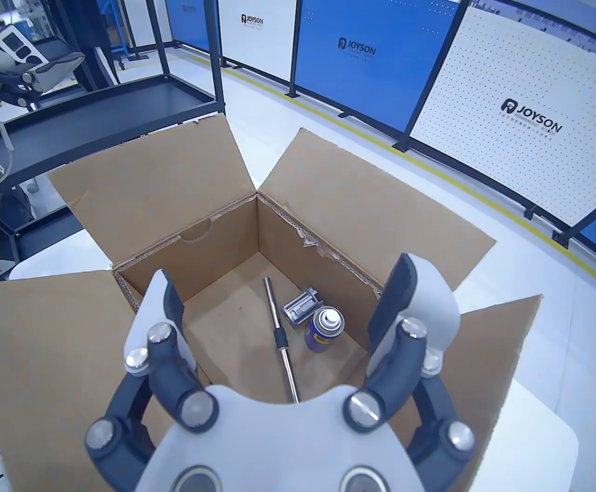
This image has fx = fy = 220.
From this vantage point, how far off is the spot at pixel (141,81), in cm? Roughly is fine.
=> It's about 71 centimetres away.
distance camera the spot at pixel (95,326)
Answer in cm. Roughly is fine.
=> About 21 centimetres.
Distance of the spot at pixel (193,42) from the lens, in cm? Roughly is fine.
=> I'd say 273 centimetres.
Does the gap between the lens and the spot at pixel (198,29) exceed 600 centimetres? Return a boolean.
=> false
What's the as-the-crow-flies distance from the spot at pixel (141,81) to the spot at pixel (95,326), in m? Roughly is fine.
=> Around 0.87 metres, point to point.
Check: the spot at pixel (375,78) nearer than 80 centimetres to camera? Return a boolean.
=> false
